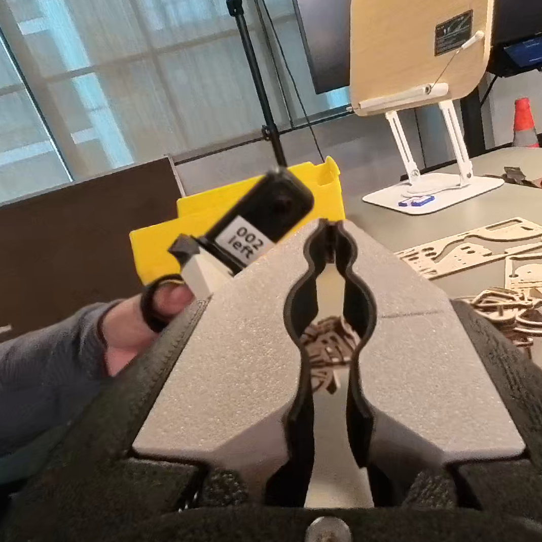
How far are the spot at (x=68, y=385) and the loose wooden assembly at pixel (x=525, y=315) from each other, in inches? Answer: Around 13.7 inches.
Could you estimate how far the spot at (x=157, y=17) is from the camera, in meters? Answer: Around 2.678 meters.
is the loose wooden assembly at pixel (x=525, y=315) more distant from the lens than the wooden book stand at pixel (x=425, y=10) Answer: no
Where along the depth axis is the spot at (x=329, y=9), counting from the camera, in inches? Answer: The depth is 55.1 inches.
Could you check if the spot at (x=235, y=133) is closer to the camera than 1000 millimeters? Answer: no
